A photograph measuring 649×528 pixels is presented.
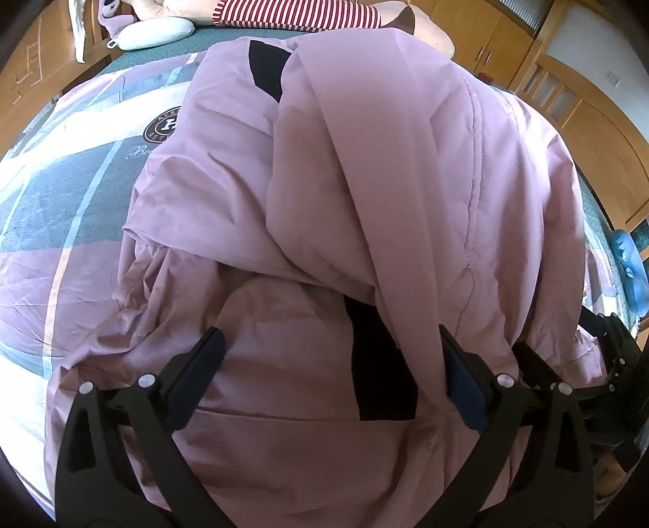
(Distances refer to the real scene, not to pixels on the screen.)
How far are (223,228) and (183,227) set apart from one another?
2.8 centimetres

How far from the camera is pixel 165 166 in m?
0.148

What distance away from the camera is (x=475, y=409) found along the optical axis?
0.062 metres

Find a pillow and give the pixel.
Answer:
(158, 34)

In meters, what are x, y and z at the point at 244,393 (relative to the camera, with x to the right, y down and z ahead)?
(-0.039, 0.064, 0.102)

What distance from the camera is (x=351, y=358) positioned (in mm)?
137

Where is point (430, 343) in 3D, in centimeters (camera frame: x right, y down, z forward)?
(4.6, 3.6, 9.7)

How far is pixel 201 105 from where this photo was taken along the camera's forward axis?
0.154m

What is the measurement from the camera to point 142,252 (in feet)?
0.427

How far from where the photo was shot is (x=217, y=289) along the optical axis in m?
0.134

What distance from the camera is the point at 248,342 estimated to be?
12.1 centimetres

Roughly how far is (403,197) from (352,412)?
113 mm

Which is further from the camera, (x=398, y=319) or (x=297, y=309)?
(x=297, y=309)

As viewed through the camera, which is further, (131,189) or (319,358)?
(131,189)

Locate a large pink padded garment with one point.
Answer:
[365, 182]

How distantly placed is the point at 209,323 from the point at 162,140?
9.53 inches

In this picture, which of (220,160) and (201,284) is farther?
(220,160)

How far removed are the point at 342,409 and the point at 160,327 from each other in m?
0.108

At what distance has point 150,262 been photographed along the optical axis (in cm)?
12.6
